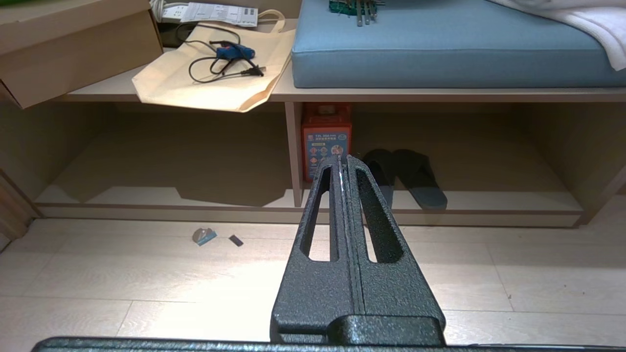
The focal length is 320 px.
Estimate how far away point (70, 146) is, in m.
1.061
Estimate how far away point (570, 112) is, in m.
0.931
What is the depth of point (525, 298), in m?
0.773
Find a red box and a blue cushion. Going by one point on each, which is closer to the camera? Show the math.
Red box: pixel (326, 123), depth: about 87.0 cm
Blue cushion: pixel (440, 43), depth: about 63.1 cm
Comparison: 63.1 < 87.0
Closer to the camera: blue cushion
